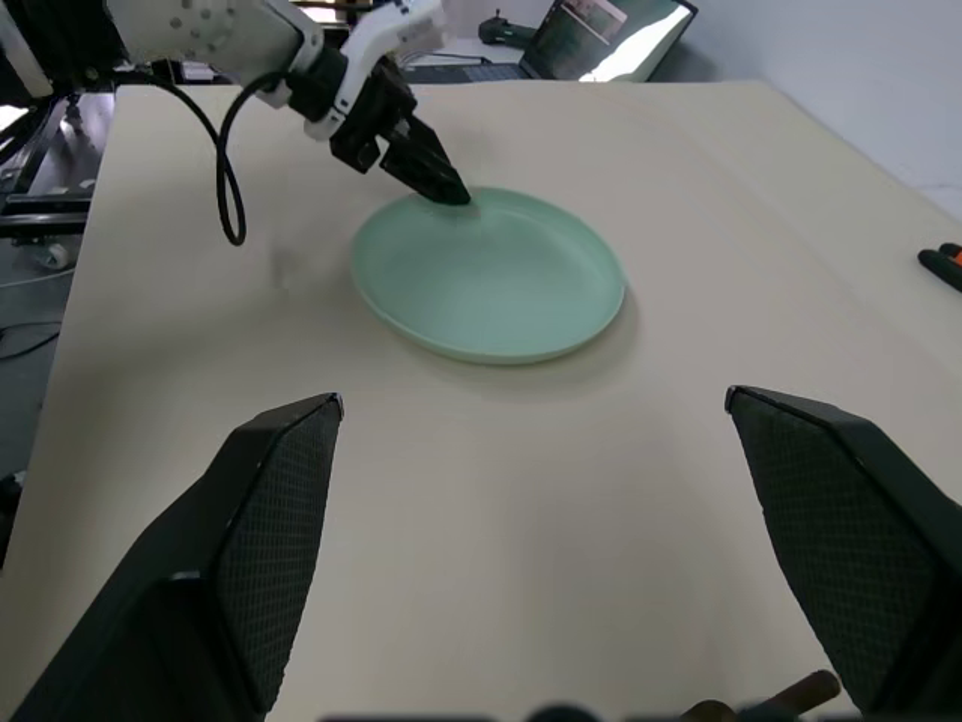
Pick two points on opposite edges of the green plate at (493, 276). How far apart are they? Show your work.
Real size: about 18.4 cm
Edge pixels: (353, 276), (623, 276)
Size in pixels = 623 - 353 = 270 px
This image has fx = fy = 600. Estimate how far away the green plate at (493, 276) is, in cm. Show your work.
Distance from the camera = focal length * real size / size in pixels = 600 * 18.4 / 270 = 40.9 cm
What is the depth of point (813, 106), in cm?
65.9
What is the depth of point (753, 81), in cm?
71.5
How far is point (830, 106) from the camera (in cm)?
64.0
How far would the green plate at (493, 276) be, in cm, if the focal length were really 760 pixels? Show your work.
Distance from the camera = focal length * real size / size in pixels = 760 * 18.4 / 270 = 51.8 cm
